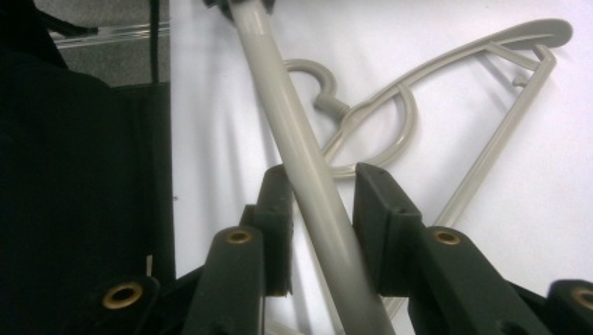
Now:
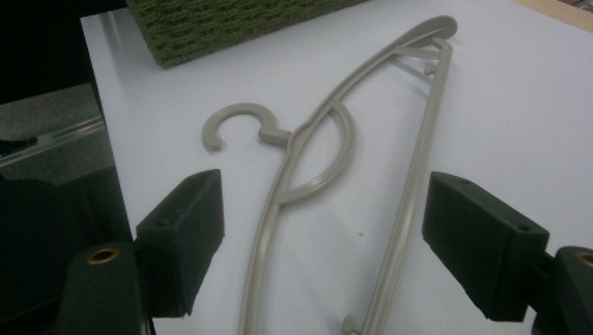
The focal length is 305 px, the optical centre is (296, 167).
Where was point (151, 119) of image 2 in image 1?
[214, 50]
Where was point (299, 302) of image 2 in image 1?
[311, 276]
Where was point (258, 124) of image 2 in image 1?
[317, 87]
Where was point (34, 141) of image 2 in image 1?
[95, 31]
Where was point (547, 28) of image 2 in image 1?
out of view
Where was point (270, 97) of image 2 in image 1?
[338, 60]
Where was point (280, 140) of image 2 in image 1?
[336, 112]
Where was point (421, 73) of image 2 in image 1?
[509, 81]
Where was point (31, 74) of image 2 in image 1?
out of view
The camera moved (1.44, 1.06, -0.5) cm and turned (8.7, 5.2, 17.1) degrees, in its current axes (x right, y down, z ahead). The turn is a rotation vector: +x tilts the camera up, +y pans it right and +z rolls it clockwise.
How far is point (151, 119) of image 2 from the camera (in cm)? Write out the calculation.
Same point in image 1: (214, 50)
Lens distortion: small
Corrected for the turn = (214, 50) rotated by (-8.7, -5.2, -17.1) degrees = (164, 130)
Parallax in x = 164 - 151 = 13 px
Pixels from centre = 164 - 296 = -132 px
Depth = (focal length · move right - pixels from centre · move ahead) / parallax = (305 · 1.44 - (-132) · (-0.5)) / 13 = (439.2 - 66) / 13 = 373.2 / 13 = 28.7 cm
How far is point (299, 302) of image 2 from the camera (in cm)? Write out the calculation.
Same point in image 1: (311, 276)
Lens distortion: small
Corrected for the turn = (311, 276) rotated by (-8.7, -5.2, -17.1) degrees = (324, 324)
Parallax in x = 324 - 299 = 25 px
Pixels from centre = 324 - 296 = 28 px
Depth = (focal length · move right - pixels from centre · move ahead) / parallax = (305 · 1.44 - 28 · (-0.5)) / 25 = (439.2 - (-14)) / 25 = 453.2 / 25 = 18.1 cm
